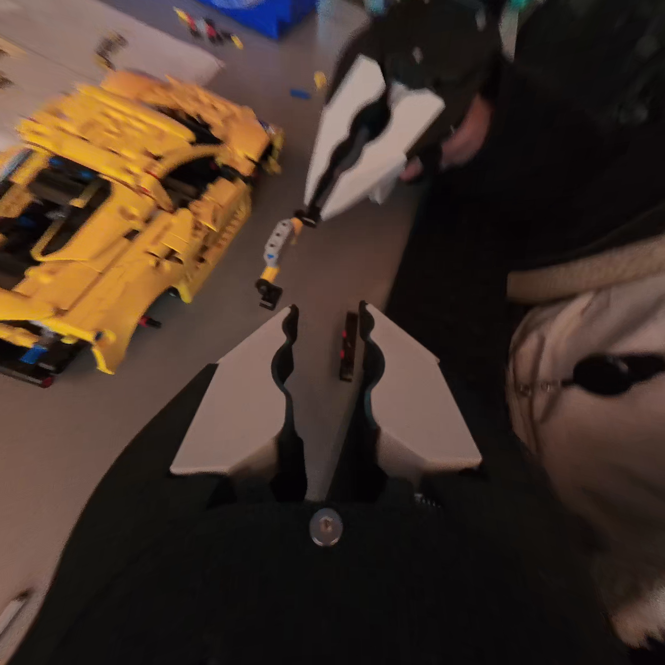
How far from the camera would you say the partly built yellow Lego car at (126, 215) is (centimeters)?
Looks like 15.2 cm.
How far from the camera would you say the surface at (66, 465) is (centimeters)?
Looks like 14.4 cm.
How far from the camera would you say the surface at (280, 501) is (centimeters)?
Looks like 16.2 cm.
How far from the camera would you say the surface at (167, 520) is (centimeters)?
Looks like 5.4 cm.
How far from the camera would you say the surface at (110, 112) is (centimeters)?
Looks like 16.4 cm.
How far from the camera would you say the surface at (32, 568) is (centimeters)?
Looks like 12.6 cm.
